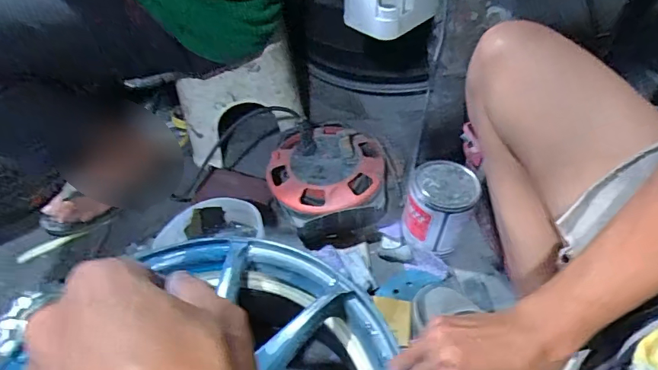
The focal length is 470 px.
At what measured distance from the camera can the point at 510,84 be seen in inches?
18.54

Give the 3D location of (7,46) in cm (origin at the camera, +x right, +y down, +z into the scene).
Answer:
(-42.2, -18.3, 61.7)

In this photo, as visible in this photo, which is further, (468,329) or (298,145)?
(298,145)

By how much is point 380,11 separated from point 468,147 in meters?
0.250

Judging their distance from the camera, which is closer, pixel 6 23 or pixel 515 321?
pixel 515 321

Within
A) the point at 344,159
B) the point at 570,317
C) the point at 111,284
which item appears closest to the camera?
the point at 111,284

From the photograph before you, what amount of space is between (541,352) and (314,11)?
0.822m

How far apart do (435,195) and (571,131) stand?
0.840 feet

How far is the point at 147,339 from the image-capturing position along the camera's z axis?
139 millimetres

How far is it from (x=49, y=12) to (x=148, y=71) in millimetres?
170

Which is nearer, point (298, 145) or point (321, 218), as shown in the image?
point (321, 218)

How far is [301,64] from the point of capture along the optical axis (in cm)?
106.0

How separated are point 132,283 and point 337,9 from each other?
90.0 cm

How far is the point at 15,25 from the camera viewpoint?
0.591 meters

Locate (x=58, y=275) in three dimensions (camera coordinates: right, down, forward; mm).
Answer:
(-450, 151, 780)

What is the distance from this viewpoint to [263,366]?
1.532ft

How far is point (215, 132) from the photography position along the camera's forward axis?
0.859 metres

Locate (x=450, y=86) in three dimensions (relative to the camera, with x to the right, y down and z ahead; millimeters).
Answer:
(194, -157, 749)

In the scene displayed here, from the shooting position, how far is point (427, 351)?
386 mm

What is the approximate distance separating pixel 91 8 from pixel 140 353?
0.628 m

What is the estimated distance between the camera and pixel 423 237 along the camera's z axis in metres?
0.734

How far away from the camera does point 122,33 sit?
667 mm

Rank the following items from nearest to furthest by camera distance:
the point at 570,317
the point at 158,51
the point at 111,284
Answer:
the point at 111,284 → the point at 570,317 → the point at 158,51
